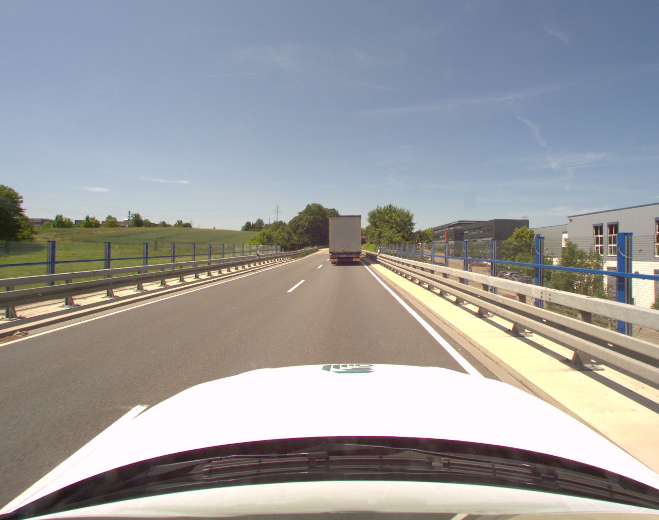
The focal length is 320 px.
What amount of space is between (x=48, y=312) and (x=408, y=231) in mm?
51245

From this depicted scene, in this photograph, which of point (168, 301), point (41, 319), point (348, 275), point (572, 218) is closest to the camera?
point (41, 319)

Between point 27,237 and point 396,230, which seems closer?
point 396,230

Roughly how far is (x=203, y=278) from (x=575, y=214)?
66851 millimetres

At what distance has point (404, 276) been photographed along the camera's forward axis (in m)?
14.4

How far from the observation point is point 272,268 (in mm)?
23012

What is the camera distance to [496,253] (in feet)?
27.2

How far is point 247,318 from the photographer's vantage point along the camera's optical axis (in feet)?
22.3

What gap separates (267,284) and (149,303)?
485cm

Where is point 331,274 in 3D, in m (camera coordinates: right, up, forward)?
(0.16, -0.78, 17.37)

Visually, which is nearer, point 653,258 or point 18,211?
point 653,258

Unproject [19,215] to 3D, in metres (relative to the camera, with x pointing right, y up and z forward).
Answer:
(-72.51, 10.52, 76.96)

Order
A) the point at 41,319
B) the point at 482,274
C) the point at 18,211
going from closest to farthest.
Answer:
the point at 482,274 → the point at 41,319 → the point at 18,211

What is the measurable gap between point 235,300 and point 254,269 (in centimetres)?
1221

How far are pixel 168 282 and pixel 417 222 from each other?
166 feet

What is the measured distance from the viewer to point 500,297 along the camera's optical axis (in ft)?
16.3

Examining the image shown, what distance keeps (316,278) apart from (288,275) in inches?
109

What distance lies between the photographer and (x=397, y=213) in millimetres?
57189

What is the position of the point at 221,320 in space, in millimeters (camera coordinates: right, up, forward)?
(-2224, -1231, 6736)

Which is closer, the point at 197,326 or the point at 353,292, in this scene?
the point at 197,326

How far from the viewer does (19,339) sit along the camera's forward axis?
224 inches

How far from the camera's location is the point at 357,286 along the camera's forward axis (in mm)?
12244

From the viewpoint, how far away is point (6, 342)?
5.49 m
